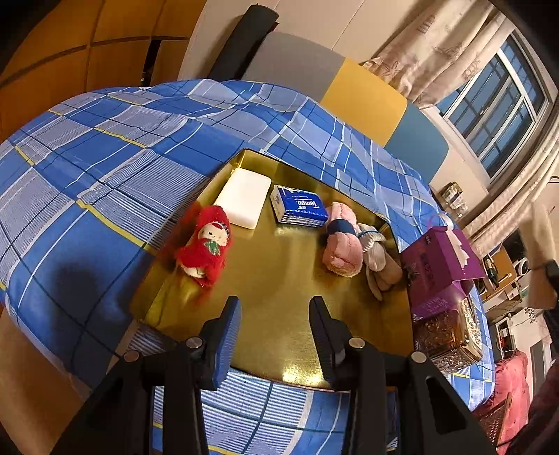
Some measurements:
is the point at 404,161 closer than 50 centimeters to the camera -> no
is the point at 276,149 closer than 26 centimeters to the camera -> no
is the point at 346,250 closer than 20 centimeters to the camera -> no
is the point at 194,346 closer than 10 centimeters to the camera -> yes
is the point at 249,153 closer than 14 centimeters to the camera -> no
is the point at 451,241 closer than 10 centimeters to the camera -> no
